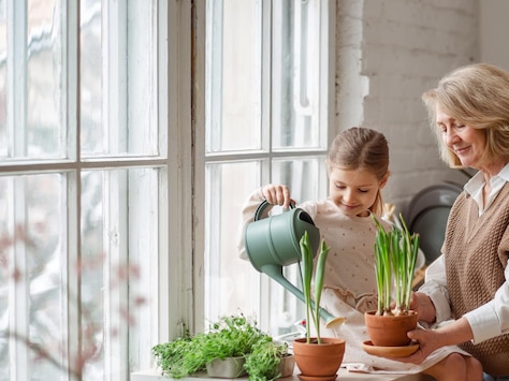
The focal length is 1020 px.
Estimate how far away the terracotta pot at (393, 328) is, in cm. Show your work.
Edge pixels: (365, 326), (416, 326)
Real size ~ 11.6 cm
Size in pixels = 416 - 365 = 51 px
Distance = focal length * real size / size in pixels = 1020 * 11.6 / 51 = 232.0 cm
